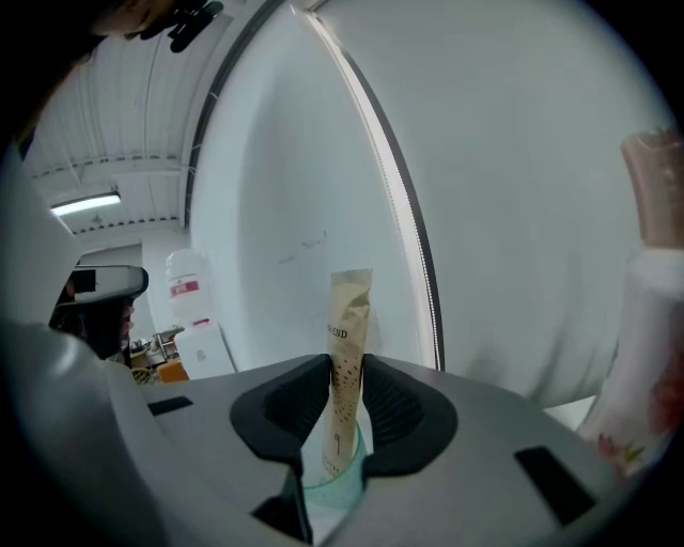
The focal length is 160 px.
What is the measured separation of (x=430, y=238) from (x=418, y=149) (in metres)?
0.165

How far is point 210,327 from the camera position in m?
0.830

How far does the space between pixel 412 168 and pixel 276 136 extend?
0.244 meters

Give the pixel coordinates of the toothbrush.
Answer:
(348, 321)

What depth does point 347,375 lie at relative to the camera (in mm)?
95

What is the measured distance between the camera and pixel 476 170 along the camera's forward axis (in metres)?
0.182

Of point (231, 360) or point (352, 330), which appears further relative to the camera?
point (231, 360)

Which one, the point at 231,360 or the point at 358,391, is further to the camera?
the point at 231,360

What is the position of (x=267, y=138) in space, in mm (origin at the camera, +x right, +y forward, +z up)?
(-142, 228, 252)

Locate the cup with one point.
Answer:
[325, 488]

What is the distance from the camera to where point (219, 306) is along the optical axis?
0.786m

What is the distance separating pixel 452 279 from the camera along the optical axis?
0.235 m

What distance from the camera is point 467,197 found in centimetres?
20.1

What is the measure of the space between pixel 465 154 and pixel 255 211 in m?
0.381

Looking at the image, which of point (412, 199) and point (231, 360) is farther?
point (231, 360)

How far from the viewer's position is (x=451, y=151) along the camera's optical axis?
7.76 inches

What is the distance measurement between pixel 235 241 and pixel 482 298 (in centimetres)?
55.3

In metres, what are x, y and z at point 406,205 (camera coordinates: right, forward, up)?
(0.104, 0.249, 0.117)

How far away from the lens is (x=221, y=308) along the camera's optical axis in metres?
0.748
